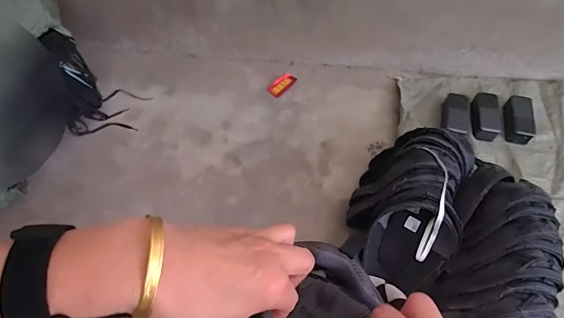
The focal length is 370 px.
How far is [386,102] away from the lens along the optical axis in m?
1.064

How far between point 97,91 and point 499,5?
1.107m

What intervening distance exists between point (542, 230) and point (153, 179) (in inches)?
34.97

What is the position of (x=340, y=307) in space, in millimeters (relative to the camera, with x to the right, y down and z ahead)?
(48, 123, 305)

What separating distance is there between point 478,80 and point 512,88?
9.2 cm

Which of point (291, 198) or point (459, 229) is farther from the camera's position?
point (291, 198)

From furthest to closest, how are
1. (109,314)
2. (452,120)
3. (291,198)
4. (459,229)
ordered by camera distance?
(452,120), (291,198), (459,229), (109,314)

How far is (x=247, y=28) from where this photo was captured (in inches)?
41.72

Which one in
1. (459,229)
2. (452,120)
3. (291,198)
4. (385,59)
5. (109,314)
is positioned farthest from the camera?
(385,59)

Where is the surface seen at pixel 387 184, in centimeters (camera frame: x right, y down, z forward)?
(22.6, 5.5, 78.9)

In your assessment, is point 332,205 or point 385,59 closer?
point 332,205

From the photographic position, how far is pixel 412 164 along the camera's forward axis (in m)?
0.776

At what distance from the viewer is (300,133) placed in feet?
3.317

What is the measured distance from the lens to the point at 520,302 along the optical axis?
25.27 inches

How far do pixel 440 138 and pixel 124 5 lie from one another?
912 millimetres

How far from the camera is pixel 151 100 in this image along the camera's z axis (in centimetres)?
111.0

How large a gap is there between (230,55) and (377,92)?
463 millimetres

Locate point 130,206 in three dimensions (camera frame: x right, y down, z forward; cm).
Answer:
(-39.2, 12.3, 95.6)

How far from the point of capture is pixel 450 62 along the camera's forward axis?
1.073m

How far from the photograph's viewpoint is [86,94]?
1.015m

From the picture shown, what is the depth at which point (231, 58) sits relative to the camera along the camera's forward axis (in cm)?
115.7

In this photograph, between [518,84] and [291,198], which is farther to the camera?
[518,84]

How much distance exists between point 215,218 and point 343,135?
1.332 ft
